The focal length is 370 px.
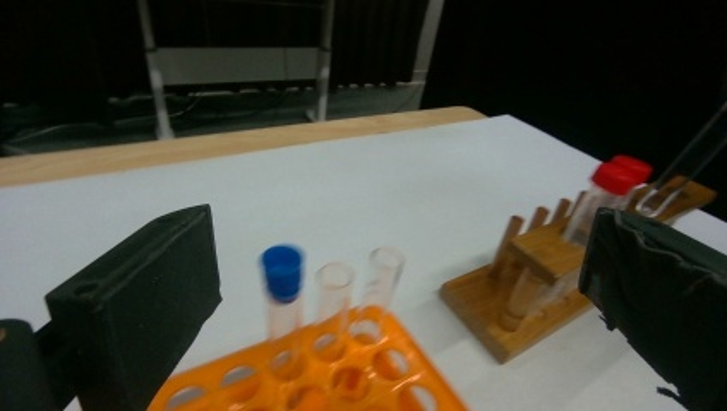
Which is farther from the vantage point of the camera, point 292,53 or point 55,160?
point 292,53

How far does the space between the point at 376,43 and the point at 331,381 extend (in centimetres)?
253.8

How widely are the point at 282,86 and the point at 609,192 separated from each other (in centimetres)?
229.2

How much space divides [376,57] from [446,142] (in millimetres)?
2161

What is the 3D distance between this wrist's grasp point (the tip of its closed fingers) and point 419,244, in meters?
0.235

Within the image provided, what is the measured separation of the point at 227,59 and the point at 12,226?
1549mm

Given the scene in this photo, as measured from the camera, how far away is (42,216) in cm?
30.2

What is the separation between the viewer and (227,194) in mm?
363

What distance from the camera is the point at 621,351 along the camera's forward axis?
0.898ft

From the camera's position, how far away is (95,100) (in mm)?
1418

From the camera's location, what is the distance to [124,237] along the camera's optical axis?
0.973 feet

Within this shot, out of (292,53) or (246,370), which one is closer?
(246,370)

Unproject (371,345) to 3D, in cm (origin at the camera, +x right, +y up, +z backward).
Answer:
(0.4, -7.2, -19.3)

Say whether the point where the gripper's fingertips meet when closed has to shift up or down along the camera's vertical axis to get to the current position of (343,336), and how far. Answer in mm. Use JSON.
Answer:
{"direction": "down", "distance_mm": 56}

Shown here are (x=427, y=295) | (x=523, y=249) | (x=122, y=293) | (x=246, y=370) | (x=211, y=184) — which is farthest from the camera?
(x=211, y=184)

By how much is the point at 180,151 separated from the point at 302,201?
189mm

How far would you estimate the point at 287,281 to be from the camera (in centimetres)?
13.8

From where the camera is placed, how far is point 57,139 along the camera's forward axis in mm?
1564

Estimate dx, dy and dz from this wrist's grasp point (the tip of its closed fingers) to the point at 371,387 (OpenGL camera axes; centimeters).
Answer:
(-0.6, -7.8, -6.1)

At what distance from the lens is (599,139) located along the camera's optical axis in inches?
39.58

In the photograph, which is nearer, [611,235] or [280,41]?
[611,235]

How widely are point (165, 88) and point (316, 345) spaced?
7.236 feet

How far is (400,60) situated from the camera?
8.561 ft

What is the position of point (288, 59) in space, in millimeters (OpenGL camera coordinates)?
(-360, 709, -1784)

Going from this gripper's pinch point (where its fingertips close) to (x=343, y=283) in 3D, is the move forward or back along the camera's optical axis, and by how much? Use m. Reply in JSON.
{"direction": "forward", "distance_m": 0.049}

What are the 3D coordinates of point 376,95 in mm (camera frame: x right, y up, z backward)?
(85, 754, -2515)

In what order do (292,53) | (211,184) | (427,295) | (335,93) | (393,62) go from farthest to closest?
(393,62) > (335,93) > (292,53) > (211,184) > (427,295)
